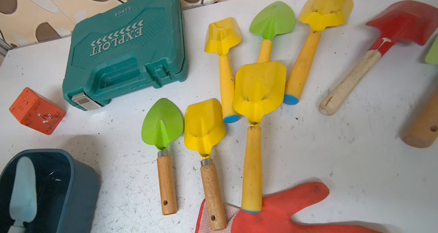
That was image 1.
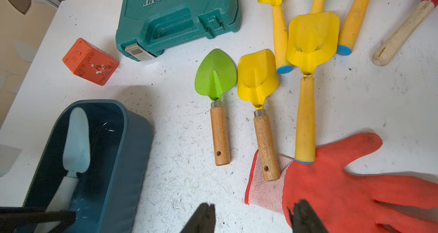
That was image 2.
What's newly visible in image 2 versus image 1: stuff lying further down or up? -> down
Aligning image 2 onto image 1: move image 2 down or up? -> down
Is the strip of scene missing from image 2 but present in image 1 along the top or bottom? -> top
